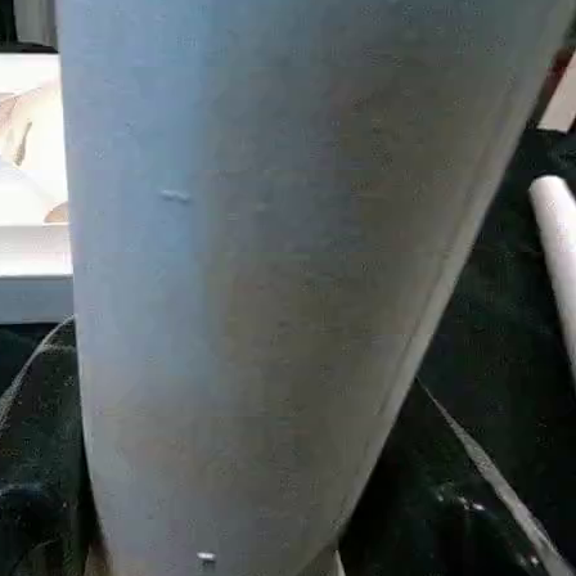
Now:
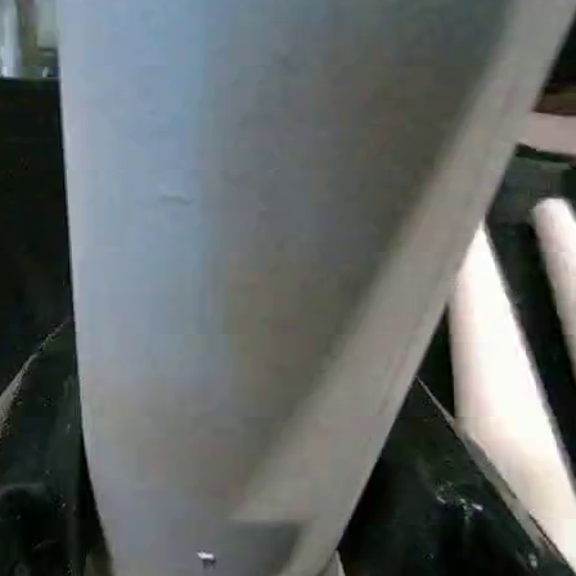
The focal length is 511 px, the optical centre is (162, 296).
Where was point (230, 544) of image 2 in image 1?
moved
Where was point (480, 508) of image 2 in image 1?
on the gripper
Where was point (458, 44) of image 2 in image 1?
on the gripper
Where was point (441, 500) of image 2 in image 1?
on the gripper
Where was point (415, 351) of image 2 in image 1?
on the gripper
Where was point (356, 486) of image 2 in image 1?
on the gripper
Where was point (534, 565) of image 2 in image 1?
on the gripper
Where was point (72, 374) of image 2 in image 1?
on the gripper
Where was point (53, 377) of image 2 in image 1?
on the gripper
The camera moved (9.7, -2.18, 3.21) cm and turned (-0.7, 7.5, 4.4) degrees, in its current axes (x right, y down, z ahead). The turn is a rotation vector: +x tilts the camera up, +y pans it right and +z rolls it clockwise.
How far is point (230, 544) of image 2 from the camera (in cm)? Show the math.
Match in image 1: it moved, so can't triangulate
Depth by eye ≈ 6.8 cm
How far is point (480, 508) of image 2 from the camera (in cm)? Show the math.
Match in image 1: it moves with the camera, so can't triangulate
Depth by eye ≈ 6.0 cm
